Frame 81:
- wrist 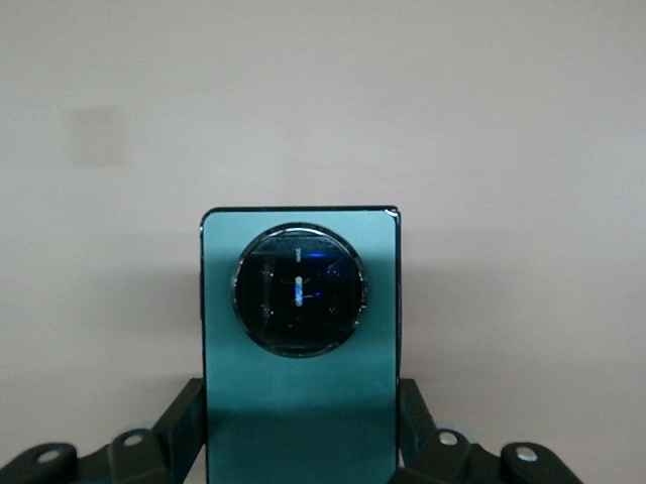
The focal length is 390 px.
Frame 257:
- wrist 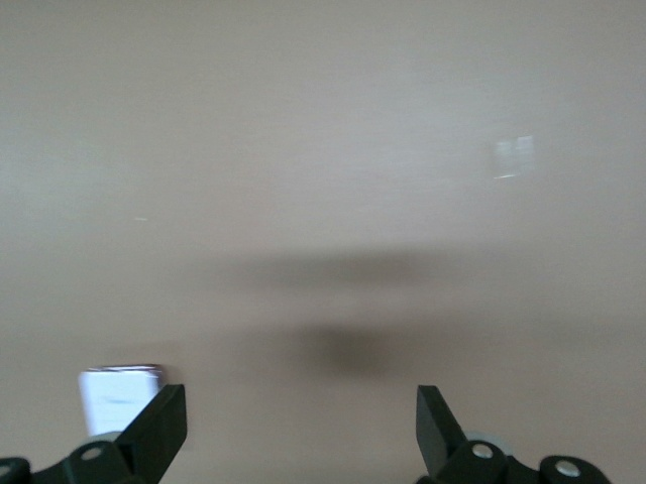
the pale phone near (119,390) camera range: 0.36 m
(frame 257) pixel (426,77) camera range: 0.31 m
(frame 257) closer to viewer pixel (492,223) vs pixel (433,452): Pixel (433,452)
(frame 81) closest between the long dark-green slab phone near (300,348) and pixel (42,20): The long dark-green slab phone near (300,348)
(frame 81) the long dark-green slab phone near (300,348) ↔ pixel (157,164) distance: 0.12 m
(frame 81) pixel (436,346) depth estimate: 0.20 m
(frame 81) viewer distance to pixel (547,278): 0.21 m
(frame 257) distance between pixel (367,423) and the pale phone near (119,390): 0.23 m
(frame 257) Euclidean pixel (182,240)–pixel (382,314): 0.19 m
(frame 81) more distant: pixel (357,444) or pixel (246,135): Pixel (246,135)
